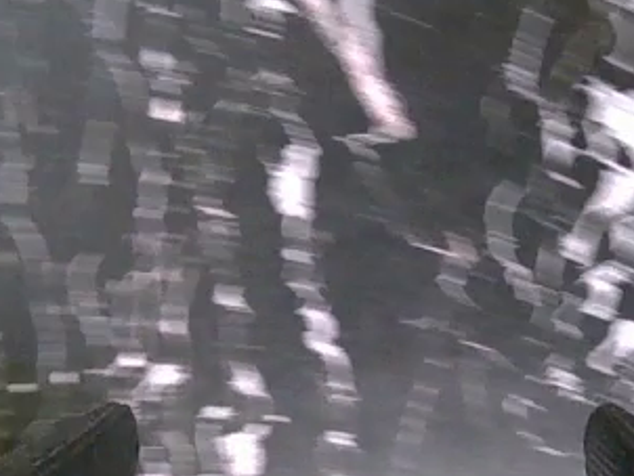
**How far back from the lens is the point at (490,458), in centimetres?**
28.0

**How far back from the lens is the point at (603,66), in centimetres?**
26.7

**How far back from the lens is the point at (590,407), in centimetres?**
26.5

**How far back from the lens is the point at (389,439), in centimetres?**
29.9

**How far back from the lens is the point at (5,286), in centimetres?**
39.4

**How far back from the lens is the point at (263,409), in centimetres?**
32.5

